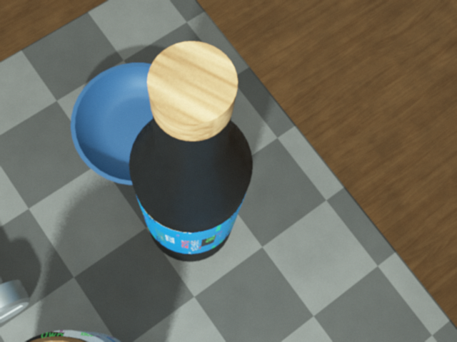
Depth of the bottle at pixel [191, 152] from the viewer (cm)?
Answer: 21.8 cm
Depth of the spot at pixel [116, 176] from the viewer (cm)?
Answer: 40.3 cm
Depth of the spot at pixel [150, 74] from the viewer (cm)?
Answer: 19.3 cm
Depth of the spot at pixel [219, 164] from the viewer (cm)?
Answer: 24.4 cm
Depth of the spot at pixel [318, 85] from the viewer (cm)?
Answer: 138.3 cm
